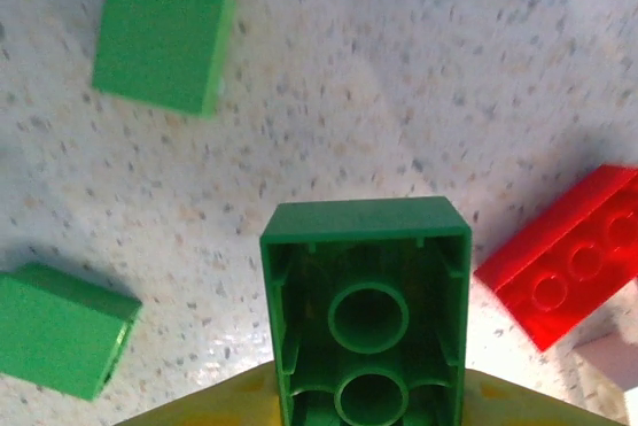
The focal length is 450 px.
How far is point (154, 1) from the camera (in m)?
0.12
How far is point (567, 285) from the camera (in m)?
0.15
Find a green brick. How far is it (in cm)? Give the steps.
Location: (64, 326)
Endpoints: (37, 382), (75, 278)
Span in pixels = sqrt((75 - 37)**2 + (382 - 278)**2) = 111 px
True span ~ 3.4 cm
Depth = focal length * true span / span in pixels = 450 * 3.4 / 111 = 13.8 cm
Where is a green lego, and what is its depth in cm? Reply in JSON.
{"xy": [166, 16], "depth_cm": 12.5}
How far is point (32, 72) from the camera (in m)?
0.14
